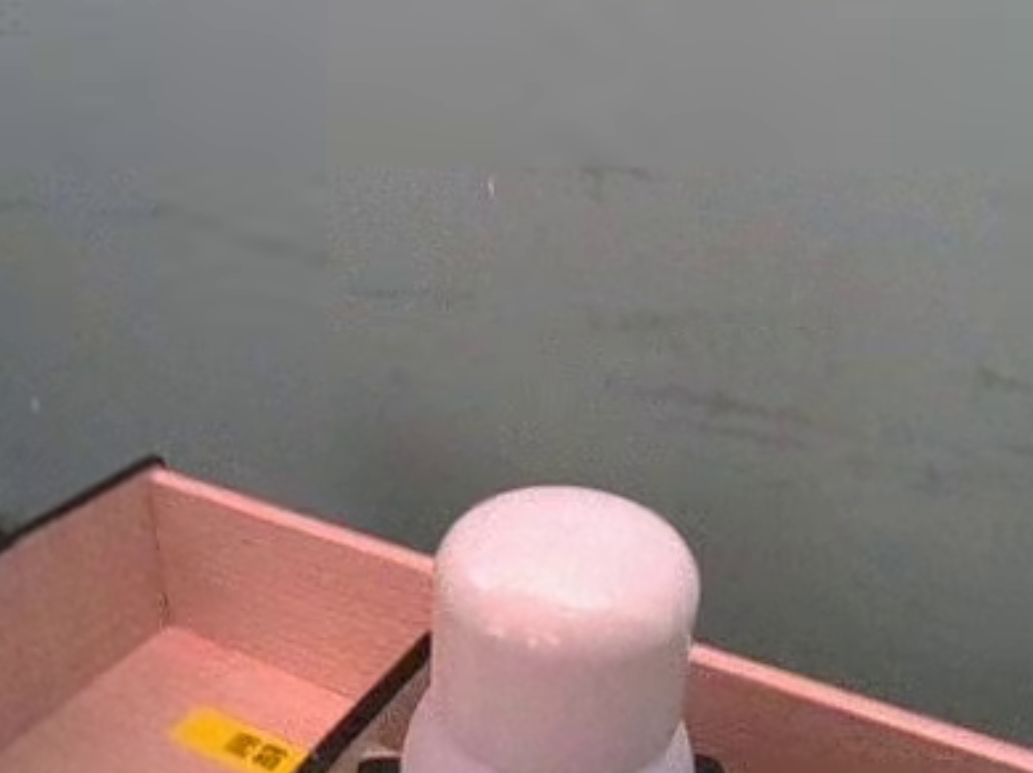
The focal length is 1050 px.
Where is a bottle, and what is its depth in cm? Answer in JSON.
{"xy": [545, 750], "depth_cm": 12.6}
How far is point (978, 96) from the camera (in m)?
0.225
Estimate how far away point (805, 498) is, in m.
0.287
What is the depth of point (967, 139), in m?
0.229
